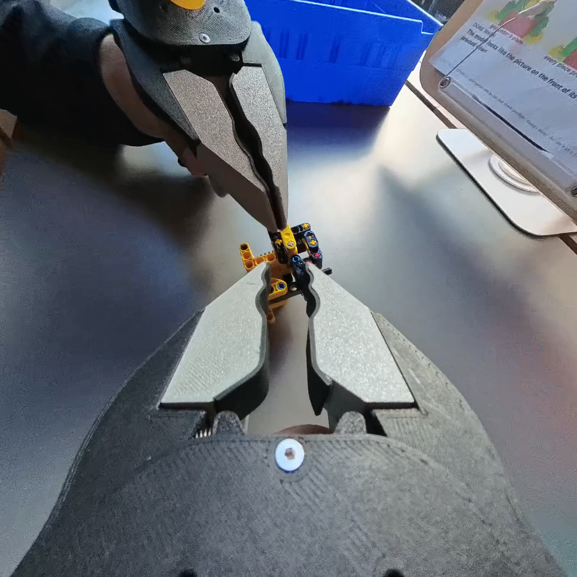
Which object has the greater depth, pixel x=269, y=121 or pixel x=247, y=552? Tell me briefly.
Pixel x=269, y=121, by depth.
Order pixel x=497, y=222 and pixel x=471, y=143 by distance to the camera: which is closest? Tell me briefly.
Pretty sure it's pixel x=497, y=222.
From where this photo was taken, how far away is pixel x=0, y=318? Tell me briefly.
15.8 cm or so.
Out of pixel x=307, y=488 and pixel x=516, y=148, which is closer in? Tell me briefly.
The nearer one is pixel x=307, y=488.
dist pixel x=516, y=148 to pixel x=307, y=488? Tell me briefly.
Close to 35.9 cm.
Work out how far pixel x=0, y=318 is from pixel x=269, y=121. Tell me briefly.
Looks like 21.6 cm.
